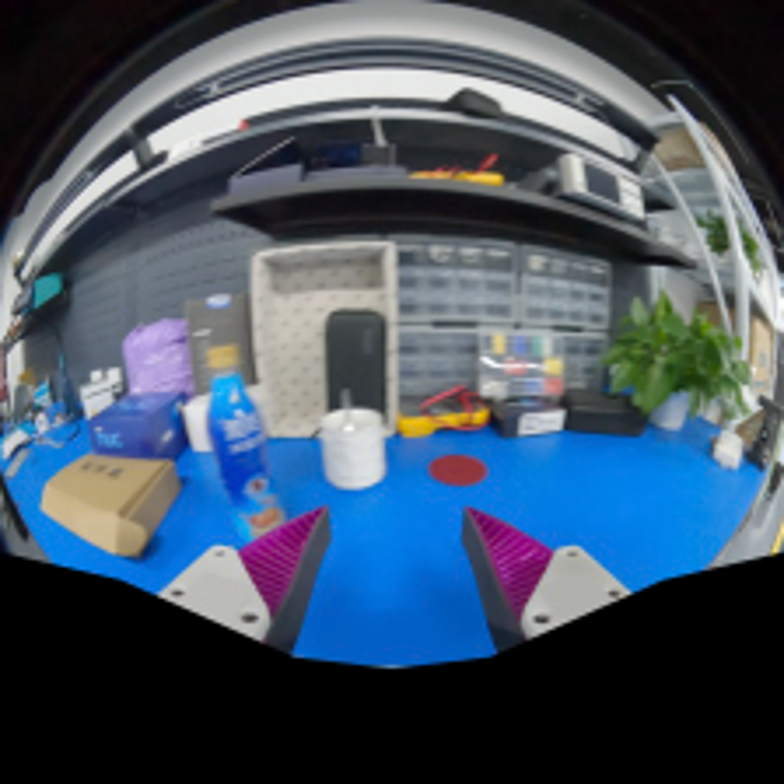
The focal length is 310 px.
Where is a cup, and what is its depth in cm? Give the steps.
Pixel: (351, 449)
Endpoints: (320, 439), (383, 439)
Span in the image = 383 − 320 = 63 px
Real span ≈ 8.4 cm
Distance = focal length × real span ÷ span in the image = 310 × 8.4 ÷ 63 = 41.3 cm
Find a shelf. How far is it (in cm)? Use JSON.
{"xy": [421, 204], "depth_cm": 51.9}
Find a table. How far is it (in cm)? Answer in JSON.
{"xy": [526, 491], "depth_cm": 39.0}
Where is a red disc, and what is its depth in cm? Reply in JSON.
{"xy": [456, 463], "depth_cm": 46.8}
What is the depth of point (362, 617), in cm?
21.8
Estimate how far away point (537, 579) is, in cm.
7.8
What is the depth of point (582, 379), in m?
0.664
